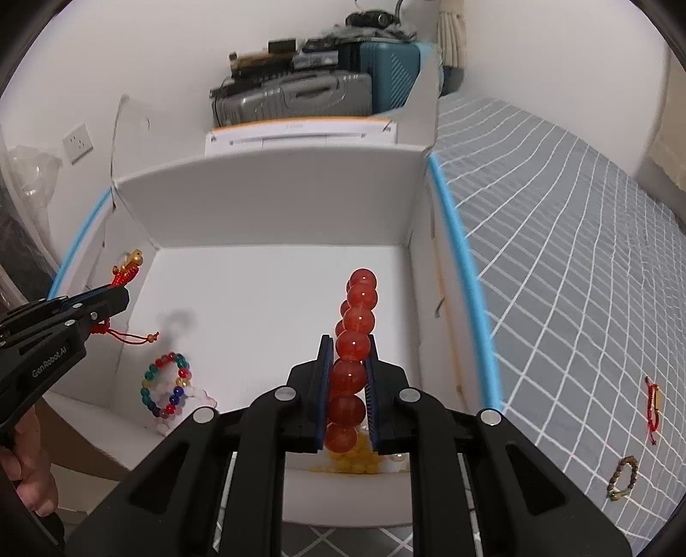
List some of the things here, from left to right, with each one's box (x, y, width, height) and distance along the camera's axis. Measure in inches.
- white cardboard box: [46, 60, 453, 466]; 11.1 in
- multicolored bead bracelet: [140, 352, 51, 67]; 7.5 in
- gray suitcase: [215, 71, 157, 55]; 23.9 in
- teal suitcase: [360, 42, 61, 72]; 25.4 in

